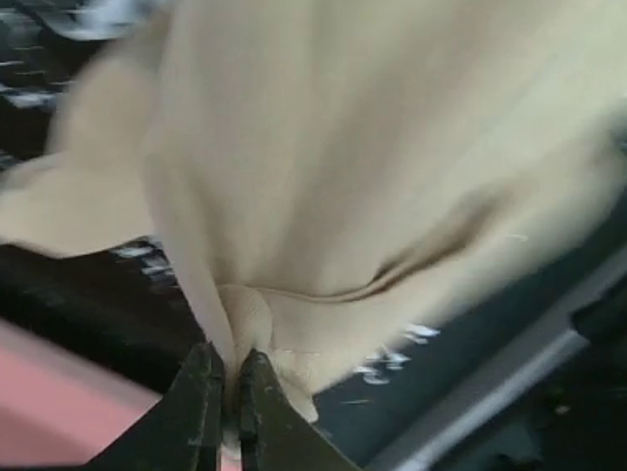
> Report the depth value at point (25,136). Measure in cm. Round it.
27 cm
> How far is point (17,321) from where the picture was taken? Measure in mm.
344 mm
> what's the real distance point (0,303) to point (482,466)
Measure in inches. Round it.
11 in
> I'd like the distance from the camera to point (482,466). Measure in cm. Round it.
33 cm
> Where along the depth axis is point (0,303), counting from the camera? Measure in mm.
337 mm
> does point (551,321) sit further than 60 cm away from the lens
no
